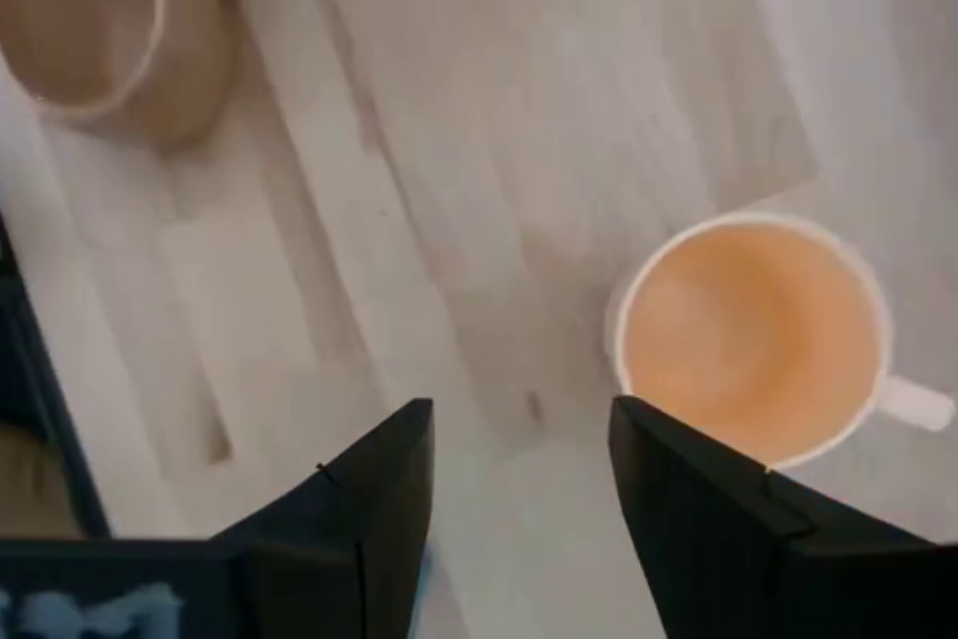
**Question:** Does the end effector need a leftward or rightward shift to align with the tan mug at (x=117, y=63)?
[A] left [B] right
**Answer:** A

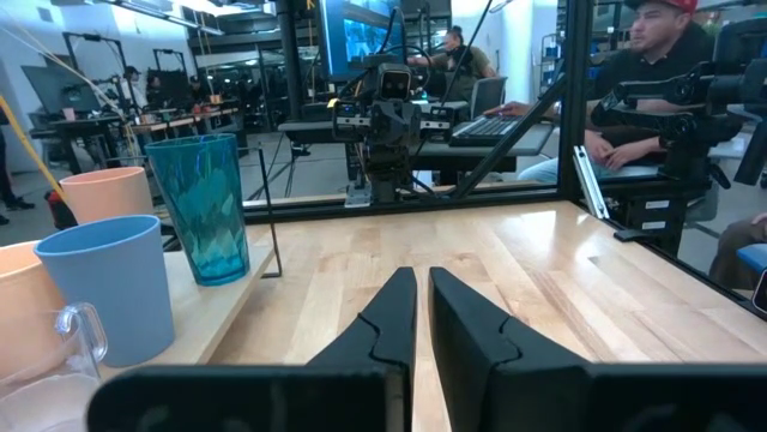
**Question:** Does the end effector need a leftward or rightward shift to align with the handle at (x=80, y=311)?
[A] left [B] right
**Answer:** A

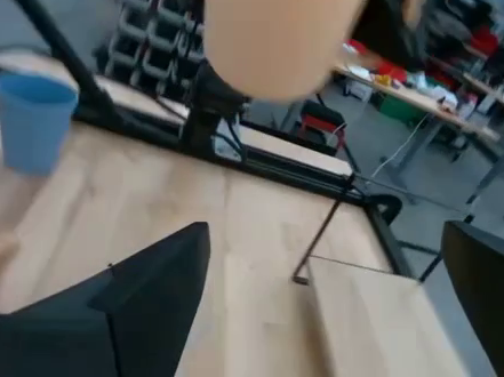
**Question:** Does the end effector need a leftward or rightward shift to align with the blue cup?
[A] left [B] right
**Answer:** A

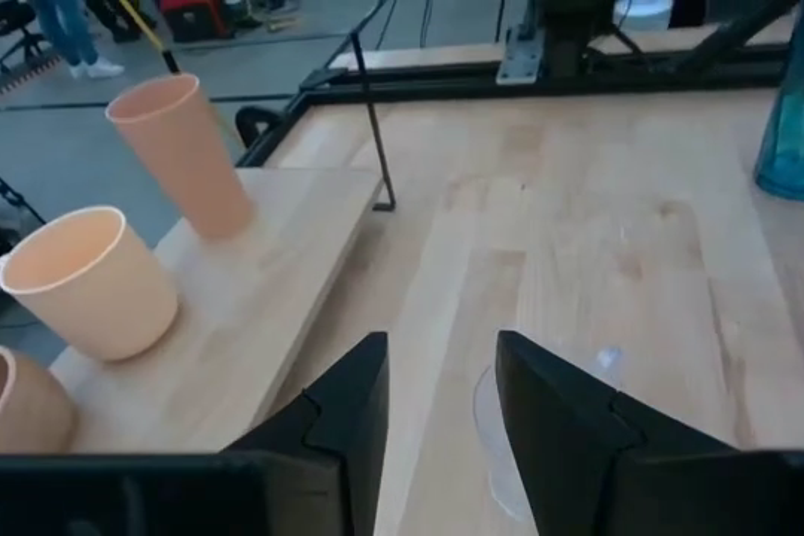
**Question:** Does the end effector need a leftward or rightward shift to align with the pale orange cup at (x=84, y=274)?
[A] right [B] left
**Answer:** B

